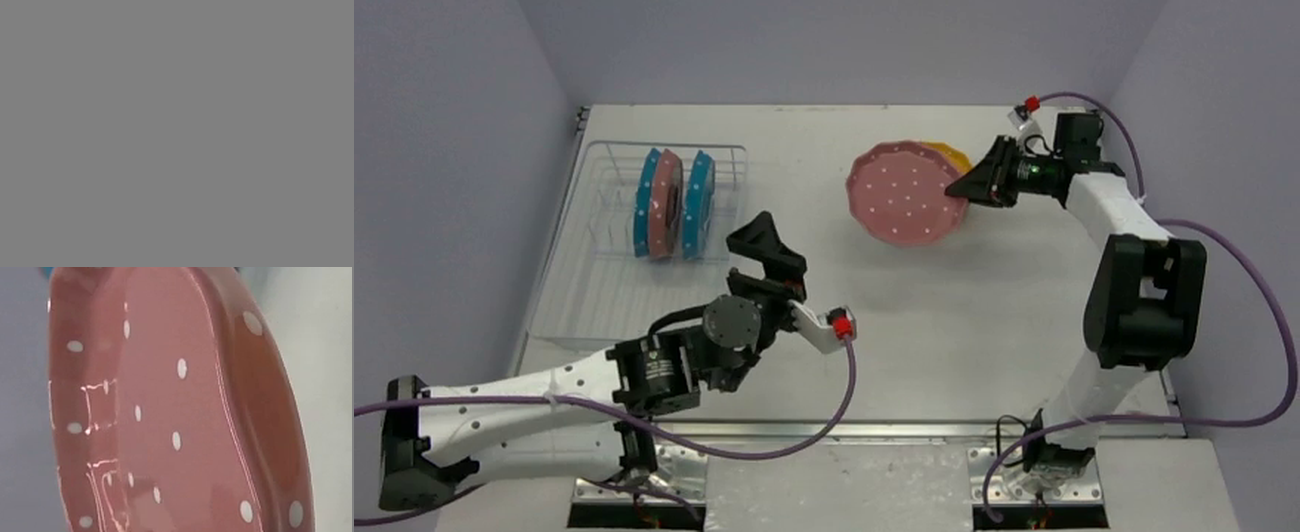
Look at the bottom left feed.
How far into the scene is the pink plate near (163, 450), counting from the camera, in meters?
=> The pink plate near (163, 450) sits about 0.208 meters away.
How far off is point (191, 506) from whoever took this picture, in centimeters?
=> 19.0 centimeters from the camera.
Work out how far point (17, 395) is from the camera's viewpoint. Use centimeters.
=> Around 88.6 centimeters.
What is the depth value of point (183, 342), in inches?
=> About 7.2 inches.
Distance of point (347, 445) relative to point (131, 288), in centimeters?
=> They're about 22.8 centimeters apart.
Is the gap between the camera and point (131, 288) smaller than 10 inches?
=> Yes.
